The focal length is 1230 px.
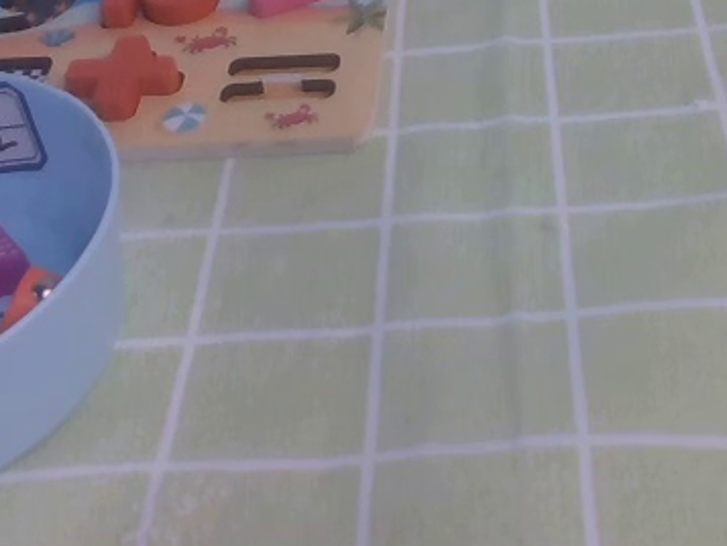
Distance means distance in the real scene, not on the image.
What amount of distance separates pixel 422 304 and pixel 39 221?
4.26 inches

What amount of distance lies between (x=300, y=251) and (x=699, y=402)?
0.369ft

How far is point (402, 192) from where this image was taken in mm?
341

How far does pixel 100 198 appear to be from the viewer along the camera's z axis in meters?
0.305

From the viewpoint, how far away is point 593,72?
0.368m

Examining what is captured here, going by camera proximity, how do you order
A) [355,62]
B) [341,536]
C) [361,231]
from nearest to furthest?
[341,536], [361,231], [355,62]

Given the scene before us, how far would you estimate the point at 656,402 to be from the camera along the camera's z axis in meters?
0.277

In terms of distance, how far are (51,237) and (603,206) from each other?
14.8 centimetres

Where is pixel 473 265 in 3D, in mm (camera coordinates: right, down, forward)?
(28, -2, 317)

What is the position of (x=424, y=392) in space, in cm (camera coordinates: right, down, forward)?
(1.4, 2.8, 28.9)

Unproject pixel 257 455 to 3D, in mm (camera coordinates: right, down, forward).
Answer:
(-24, 41, 283)

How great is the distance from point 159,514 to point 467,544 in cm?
6.8

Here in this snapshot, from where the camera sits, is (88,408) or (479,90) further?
(479,90)

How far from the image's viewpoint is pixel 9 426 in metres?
0.278

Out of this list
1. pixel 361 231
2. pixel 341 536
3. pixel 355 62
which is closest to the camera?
pixel 341 536

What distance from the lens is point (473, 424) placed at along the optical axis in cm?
28.0

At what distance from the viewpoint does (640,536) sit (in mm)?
254

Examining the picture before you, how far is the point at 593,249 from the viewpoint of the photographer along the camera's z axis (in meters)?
0.315

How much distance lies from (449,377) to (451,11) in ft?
0.518

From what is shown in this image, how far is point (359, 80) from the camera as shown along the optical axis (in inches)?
14.98

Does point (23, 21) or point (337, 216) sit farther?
point (23, 21)

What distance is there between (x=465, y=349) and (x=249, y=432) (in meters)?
0.055

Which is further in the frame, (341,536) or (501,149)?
(501,149)
